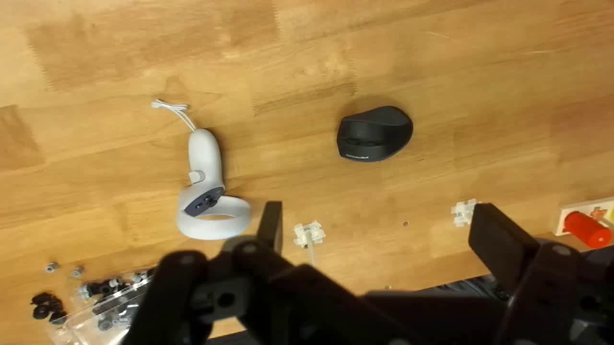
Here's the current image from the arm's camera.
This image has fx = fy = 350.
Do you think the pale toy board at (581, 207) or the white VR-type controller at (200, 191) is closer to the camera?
the white VR-type controller
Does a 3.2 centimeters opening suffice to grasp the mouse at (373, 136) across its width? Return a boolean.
false
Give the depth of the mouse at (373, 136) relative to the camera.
around 0.44 meters
